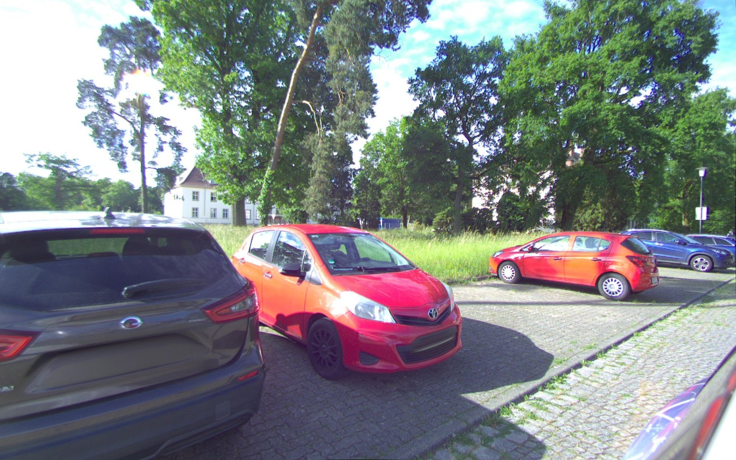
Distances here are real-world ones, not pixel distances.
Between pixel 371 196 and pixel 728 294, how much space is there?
47945 mm

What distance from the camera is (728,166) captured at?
5396 centimetres

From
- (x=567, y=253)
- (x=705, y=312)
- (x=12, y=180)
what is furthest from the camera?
(x=12, y=180)

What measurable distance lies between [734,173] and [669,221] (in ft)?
43.7

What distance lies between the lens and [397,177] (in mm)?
58426

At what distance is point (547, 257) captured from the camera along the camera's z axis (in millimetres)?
9679

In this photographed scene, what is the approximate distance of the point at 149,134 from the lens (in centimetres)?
4002

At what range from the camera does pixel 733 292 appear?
9.84 metres

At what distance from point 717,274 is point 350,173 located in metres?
47.7

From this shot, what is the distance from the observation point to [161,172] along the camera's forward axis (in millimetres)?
38764

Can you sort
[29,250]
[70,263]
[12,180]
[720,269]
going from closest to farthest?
[29,250] → [70,263] → [720,269] → [12,180]

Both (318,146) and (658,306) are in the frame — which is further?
(318,146)

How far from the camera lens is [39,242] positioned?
196 cm

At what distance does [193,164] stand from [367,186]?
29.0 m

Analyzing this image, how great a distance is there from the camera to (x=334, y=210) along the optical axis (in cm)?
5626

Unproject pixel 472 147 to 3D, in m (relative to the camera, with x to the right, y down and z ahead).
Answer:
(9.80, -6.73, 34.12)

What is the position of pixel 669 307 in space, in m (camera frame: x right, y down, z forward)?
(6.11, 1.58, 7.59)

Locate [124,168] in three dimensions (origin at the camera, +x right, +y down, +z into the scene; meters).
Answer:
(-25.05, -5.75, 39.85)

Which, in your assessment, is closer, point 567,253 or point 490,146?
point 567,253

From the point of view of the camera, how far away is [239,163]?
3269 centimetres

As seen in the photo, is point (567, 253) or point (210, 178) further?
point (210, 178)

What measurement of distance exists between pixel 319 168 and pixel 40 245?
71.7ft

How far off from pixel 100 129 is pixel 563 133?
46.6 metres
